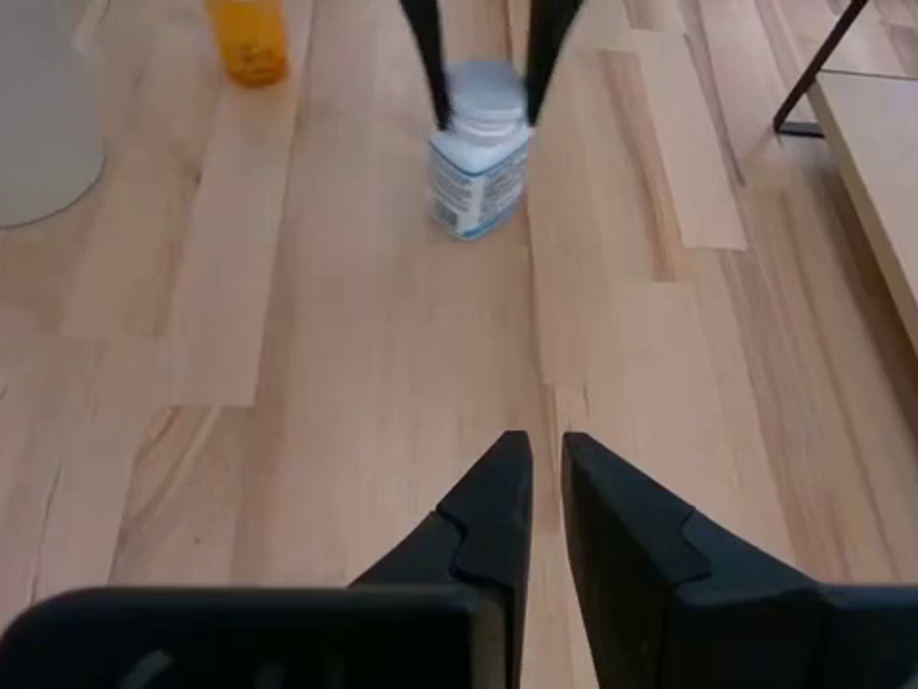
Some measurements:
(1) Asked to hand over the right-hand one of the two as seen in the picture, which would you give, the orange bottle at (249, 46) or the white bottle at (479, 152)?
Solution: the white bottle
(2) When the white bottle at (479, 152) and the orange bottle at (249, 46) are slid together sideways, which edge of the white bottle at (479, 152) makes contact, left or right?
Solution: left
